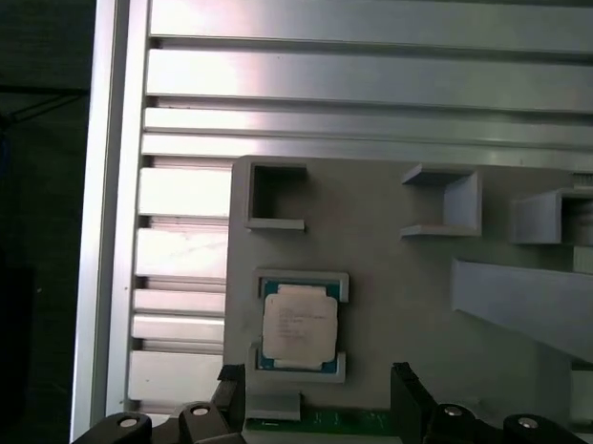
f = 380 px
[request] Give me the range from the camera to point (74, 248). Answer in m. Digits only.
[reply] 1.107
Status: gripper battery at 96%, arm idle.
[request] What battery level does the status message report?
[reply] 96%
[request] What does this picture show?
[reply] It looks down past black gripper fingers at a grey fixture plate on a ridged silver surface, with a computer processor and the edge of a green circuit board held in it.
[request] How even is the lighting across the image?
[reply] It is uneven, with bright glare on the left of the silver surface and deep shadow along the left edge.
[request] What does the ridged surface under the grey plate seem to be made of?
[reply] It seems to be made of bare metal, probably aluminium.
